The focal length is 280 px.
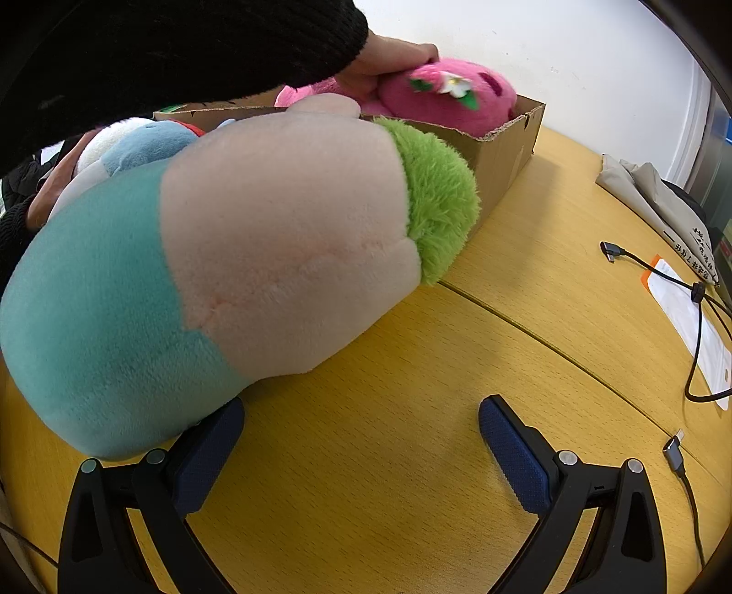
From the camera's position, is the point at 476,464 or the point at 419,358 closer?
the point at 476,464

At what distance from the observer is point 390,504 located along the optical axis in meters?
0.089

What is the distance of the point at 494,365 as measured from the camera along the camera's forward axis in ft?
0.402

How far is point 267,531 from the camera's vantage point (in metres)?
0.081

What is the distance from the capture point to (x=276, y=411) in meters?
0.112

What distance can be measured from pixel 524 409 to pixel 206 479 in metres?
0.132

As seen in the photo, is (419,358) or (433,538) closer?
(433,538)

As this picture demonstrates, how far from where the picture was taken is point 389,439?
0.105 meters

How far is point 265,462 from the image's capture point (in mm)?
98

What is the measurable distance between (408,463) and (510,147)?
211 millimetres

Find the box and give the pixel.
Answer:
(508, 151)

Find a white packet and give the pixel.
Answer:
(691, 320)

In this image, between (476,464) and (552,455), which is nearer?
(552,455)

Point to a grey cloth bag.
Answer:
(654, 206)

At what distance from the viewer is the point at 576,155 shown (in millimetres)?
375

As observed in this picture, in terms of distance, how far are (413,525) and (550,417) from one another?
79mm

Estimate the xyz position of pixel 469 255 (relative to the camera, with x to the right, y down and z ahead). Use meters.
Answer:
(0.069, -0.038, 0.167)

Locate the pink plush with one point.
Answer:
[453, 96]

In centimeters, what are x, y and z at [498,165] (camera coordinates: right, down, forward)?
(9.2, -10.0, 15.3)

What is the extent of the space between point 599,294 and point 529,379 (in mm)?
107

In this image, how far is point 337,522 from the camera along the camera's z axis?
85 millimetres
